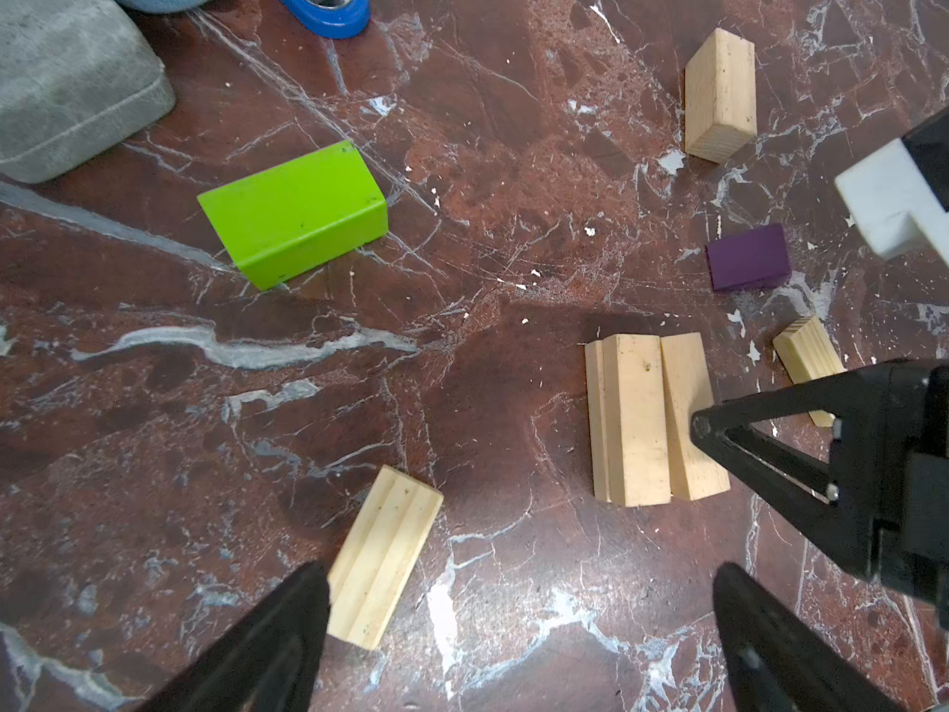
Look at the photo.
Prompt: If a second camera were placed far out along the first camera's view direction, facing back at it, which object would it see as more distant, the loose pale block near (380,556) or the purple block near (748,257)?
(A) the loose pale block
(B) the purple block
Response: (A) the loose pale block

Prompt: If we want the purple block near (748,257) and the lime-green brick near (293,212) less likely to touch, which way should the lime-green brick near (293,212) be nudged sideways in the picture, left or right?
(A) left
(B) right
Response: (A) left

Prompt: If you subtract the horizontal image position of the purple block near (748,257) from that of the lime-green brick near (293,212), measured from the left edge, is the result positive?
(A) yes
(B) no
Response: (B) no

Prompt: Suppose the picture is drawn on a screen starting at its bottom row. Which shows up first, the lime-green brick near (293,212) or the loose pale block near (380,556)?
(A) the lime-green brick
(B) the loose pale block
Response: (B) the loose pale block

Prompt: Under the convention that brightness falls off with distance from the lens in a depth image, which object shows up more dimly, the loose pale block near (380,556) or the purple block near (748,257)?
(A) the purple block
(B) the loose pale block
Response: (A) the purple block

